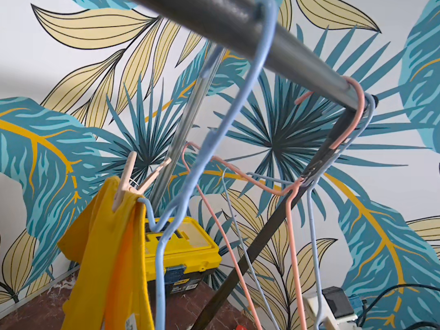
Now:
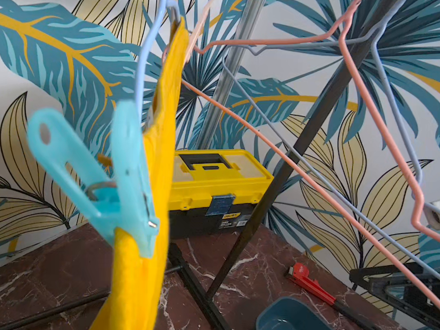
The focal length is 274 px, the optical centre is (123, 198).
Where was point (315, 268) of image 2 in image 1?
[253, 328]
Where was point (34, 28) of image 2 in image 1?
[0, 119]
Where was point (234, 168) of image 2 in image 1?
[184, 238]
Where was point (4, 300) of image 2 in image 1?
out of view
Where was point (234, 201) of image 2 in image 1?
[185, 270]
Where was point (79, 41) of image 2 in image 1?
[45, 128]
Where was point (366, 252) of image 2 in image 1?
[293, 312]
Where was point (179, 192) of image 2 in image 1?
hidden
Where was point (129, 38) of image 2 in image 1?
[93, 122]
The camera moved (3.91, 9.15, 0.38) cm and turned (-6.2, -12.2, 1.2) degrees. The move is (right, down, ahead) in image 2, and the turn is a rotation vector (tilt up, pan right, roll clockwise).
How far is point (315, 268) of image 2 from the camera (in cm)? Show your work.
Same point in image 1: (253, 328)
Lens distortion: small, but non-square pixels can throw off triangulation
Depth ~ 76.1 cm
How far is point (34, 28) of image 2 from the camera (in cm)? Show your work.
Same point in image 1: (0, 119)
Lens distortion: small, but non-square pixels can throw off triangulation
Depth ~ 41.5 cm
